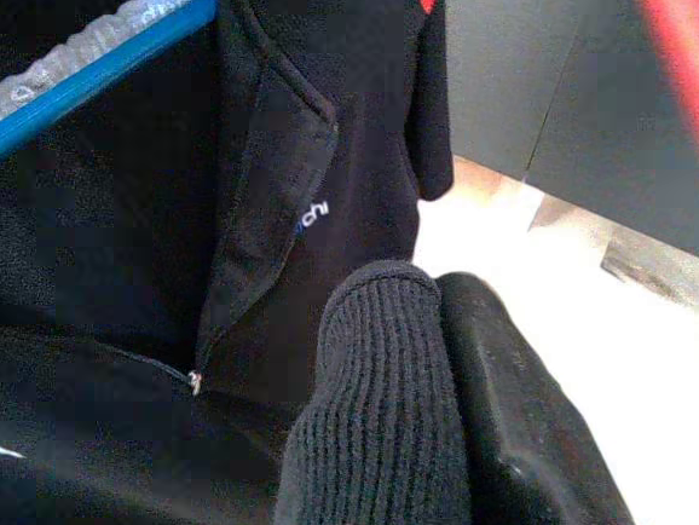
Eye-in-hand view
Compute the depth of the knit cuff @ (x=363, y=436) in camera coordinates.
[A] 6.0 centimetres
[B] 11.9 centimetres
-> [A] 6.0 centimetres
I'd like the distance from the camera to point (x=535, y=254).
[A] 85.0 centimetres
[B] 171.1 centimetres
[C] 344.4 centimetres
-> [A] 85.0 centimetres
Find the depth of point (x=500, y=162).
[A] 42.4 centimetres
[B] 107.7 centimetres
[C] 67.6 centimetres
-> [C] 67.6 centimetres
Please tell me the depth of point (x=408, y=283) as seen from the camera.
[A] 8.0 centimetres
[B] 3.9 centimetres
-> [A] 8.0 centimetres
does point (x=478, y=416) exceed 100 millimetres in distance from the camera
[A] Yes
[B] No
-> [B] No
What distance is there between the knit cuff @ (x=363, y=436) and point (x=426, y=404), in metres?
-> 0.009 metres
